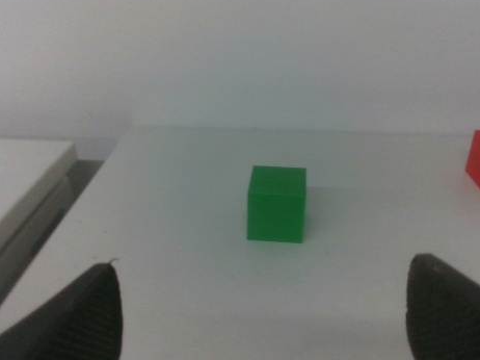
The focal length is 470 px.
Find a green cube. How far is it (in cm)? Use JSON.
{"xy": [276, 188], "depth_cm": 40.7}
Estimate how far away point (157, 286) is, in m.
0.373
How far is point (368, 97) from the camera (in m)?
0.619
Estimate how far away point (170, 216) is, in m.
0.458
